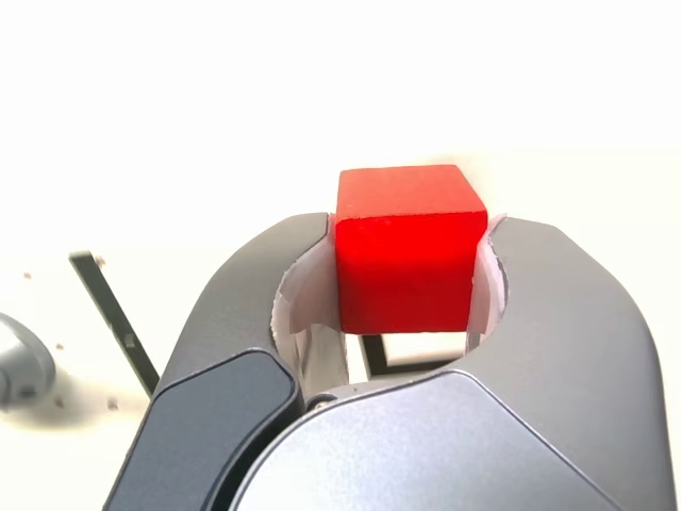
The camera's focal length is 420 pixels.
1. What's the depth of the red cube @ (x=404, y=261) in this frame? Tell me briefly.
Measured from the camera, the red cube @ (x=404, y=261) is 10.7 cm away.
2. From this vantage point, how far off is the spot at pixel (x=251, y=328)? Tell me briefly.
From the lens, the spot at pixel (x=251, y=328) is about 7.9 cm away.
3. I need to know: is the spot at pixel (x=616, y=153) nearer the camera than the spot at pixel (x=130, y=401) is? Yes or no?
yes
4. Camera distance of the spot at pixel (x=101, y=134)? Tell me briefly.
The spot at pixel (x=101, y=134) sits 24.8 cm from the camera.
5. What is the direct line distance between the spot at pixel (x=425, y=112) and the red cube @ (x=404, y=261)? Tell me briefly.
The 3D distance between the spot at pixel (x=425, y=112) and the red cube @ (x=404, y=261) comes to 14.4 cm.
